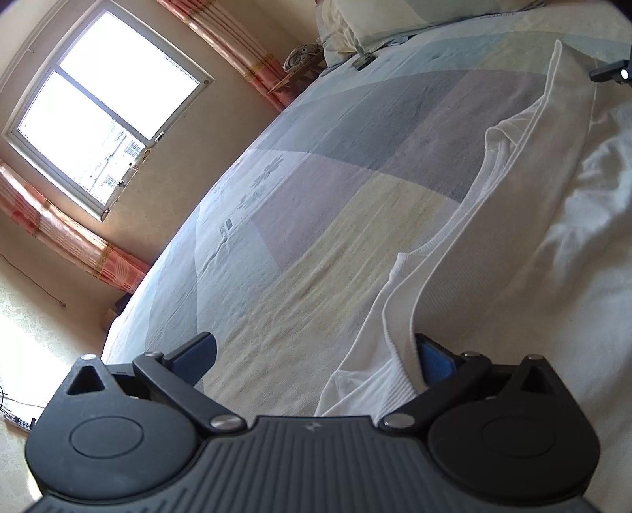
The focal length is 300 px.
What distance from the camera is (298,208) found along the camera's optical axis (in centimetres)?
43.7

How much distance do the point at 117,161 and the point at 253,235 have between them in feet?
7.003

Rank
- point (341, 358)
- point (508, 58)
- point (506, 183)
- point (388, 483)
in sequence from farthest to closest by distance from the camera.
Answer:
point (508, 58) > point (341, 358) > point (506, 183) > point (388, 483)

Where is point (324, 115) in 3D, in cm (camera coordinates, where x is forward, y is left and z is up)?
(65.5, -2.5, 37.2)

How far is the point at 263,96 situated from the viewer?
1.935m

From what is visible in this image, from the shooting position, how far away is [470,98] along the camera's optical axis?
0.950 feet

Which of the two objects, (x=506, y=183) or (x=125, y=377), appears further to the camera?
(x=506, y=183)

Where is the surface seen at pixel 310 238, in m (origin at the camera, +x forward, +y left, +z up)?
(0.363, 0.004, 0.036)

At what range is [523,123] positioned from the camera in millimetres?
197

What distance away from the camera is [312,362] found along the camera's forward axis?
9.75 inches

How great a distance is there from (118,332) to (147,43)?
213.3 cm

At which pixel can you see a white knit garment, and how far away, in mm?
(533, 221), 143 mm

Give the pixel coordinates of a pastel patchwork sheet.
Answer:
(336, 197)

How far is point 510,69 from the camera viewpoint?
0.867 ft

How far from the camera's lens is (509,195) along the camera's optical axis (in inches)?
5.59

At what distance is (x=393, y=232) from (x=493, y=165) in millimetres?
115

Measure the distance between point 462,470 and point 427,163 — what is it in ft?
0.986

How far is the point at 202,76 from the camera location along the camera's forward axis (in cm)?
178.1

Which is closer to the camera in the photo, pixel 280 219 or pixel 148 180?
pixel 280 219

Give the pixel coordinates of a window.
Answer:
[103,107]
